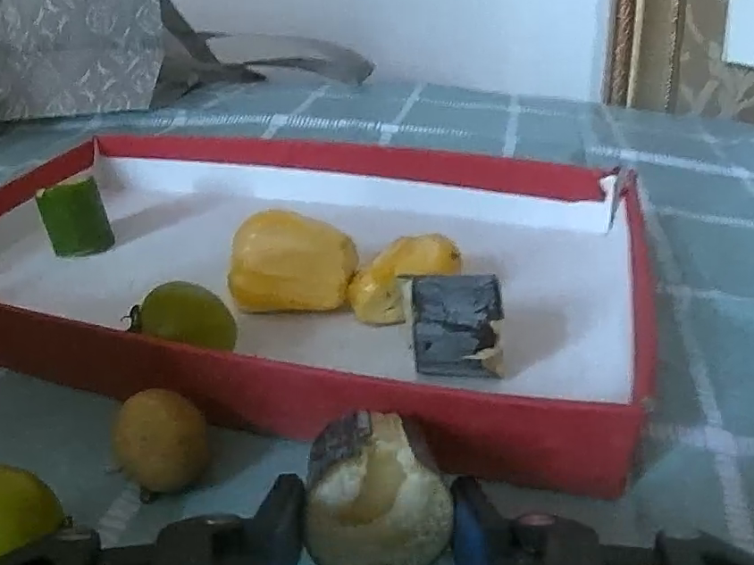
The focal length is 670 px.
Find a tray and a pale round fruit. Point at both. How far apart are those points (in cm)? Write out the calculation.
Tray: pixel (562, 230), depth ≈ 32.6 cm
Pale round fruit: pixel (160, 432), depth ≈ 17.6 cm
Gap in the image plane ≈ 17.2 cm
Depth gap = 32.6 − 17.6 = 15.0 cm
Total distance = √(gap in the image plane² + depth gap²) = √(17.2² + 15.0²) = 22.8 cm
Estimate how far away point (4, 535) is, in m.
0.139
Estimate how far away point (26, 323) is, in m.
0.210
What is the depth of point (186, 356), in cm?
19.0
